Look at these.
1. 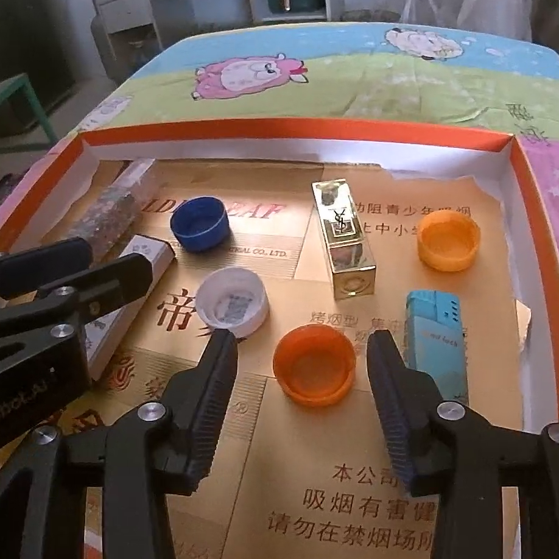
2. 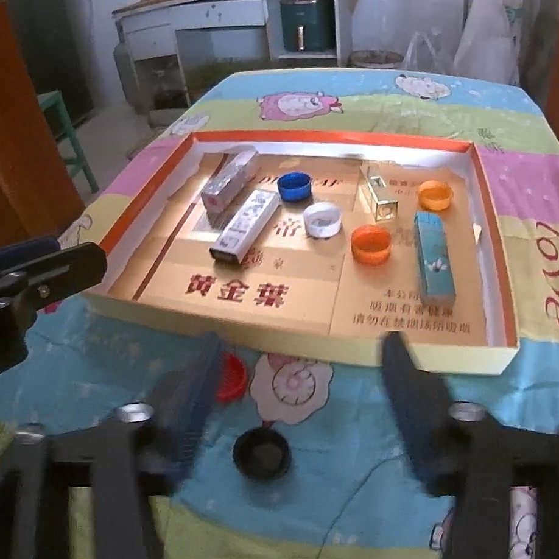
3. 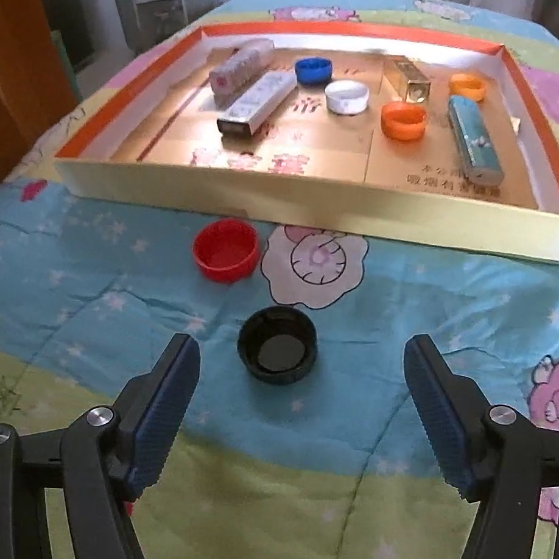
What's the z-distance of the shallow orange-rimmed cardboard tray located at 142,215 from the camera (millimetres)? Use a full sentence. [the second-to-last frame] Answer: The camera sees the shallow orange-rimmed cardboard tray located at 142,215 at a depth of 319 millimetres.
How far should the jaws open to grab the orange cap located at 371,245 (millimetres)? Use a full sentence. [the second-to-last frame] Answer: The width across the orange cap located at 371,245 works out to 31 millimetres.
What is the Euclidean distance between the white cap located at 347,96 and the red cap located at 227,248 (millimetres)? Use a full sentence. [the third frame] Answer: The white cap located at 347,96 and the red cap located at 227,248 sit about 138 millimetres from each other.
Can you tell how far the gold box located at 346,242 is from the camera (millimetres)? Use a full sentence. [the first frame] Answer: The gold box located at 346,242 has a depth from the camera of 158 millimetres.
